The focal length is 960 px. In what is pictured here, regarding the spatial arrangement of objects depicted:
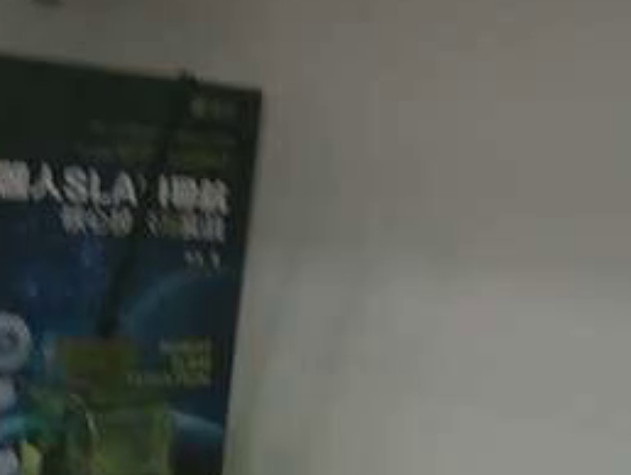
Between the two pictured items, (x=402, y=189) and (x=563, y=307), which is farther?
(x=402, y=189)

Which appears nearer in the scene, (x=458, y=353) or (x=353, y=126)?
(x=458, y=353)

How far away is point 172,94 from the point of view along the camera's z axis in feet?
1.789

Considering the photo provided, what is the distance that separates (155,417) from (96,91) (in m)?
0.180

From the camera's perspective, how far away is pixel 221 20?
60.7 centimetres

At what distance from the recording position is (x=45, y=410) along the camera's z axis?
51.2 cm

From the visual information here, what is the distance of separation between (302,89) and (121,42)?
0.207 m

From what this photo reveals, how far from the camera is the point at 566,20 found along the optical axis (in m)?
0.411

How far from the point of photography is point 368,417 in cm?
49.4

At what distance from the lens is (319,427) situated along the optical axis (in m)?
0.523

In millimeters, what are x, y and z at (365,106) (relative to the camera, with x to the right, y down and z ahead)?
(26, -67, 504)

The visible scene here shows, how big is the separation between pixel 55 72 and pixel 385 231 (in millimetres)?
194

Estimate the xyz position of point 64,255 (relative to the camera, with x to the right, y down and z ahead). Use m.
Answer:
(-0.136, 0.011, 0.525)

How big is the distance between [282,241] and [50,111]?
0.145 metres

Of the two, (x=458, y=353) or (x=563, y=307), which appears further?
(x=458, y=353)

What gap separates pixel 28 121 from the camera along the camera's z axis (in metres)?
0.509

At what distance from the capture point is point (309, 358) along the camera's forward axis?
1.743ft

